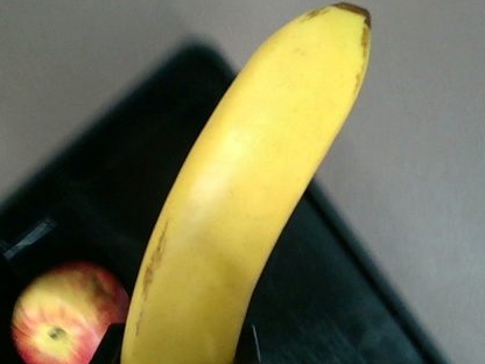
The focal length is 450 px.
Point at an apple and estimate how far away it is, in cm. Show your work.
Position in the image: (68, 317)
Edges: (25, 363), (104, 269)
Size in pixels = sqrt((104 - 25)**2 + (363 - 269)**2) = 123 px
True size ~ 7.4 cm
Depth = focal length * true size / size in pixels = 450 * 7.4 / 123 = 27.1 cm
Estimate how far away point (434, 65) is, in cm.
27.5
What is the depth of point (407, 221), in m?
0.295
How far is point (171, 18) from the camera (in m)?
0.293
